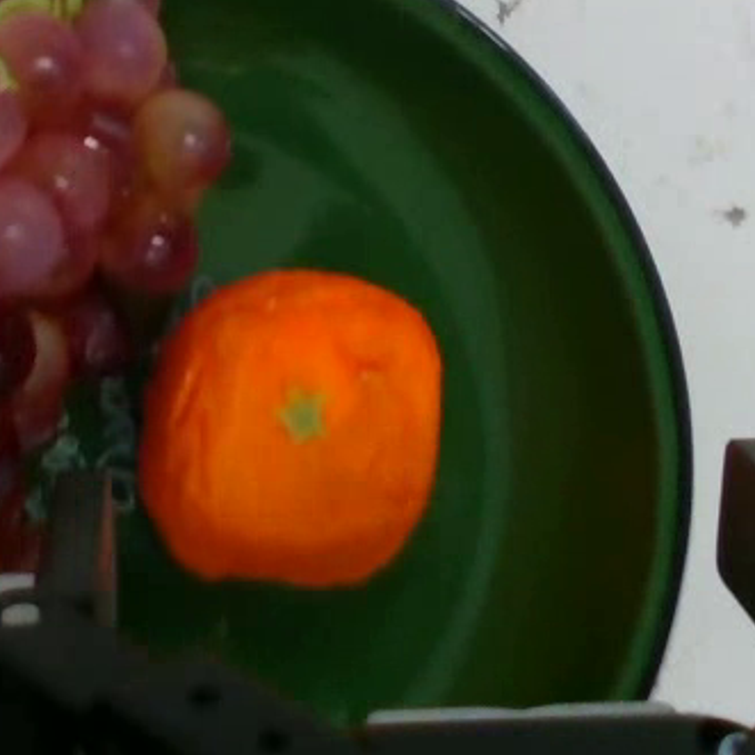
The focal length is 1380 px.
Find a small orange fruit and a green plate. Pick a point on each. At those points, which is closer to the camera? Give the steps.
Small orange fruit: pixel (293, 402), depth ≈ 24.7 cm
Green plate: pixel (404, 153), depth ≈ 30.3 cm
Depths: 24.7 < 30.3
Answer: small orange fruit
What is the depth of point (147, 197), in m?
0.27
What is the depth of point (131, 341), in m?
0.28
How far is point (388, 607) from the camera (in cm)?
28.9
